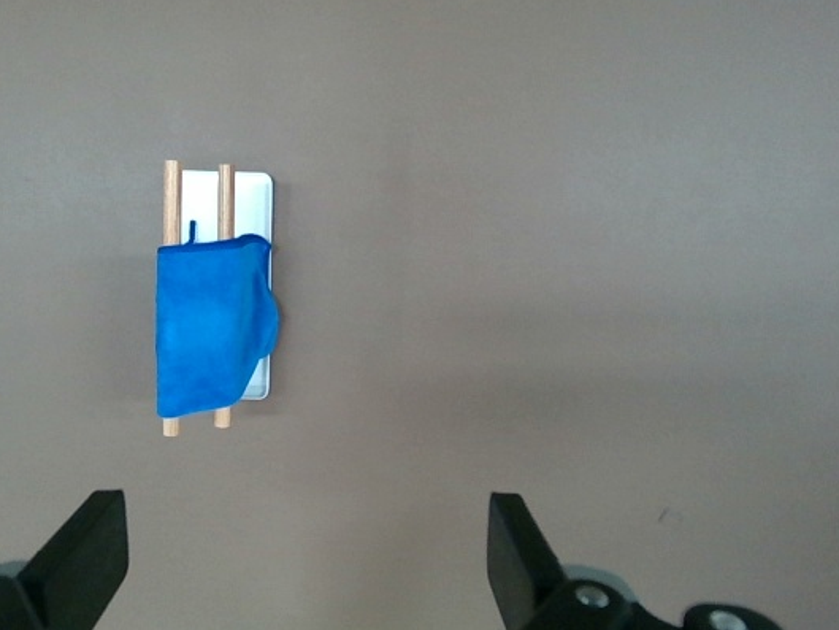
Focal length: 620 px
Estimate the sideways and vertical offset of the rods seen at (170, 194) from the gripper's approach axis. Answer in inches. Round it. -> 6 inches to the left / 5 inches up.
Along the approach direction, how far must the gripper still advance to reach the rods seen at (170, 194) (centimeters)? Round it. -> Approx. 38 centimeters.
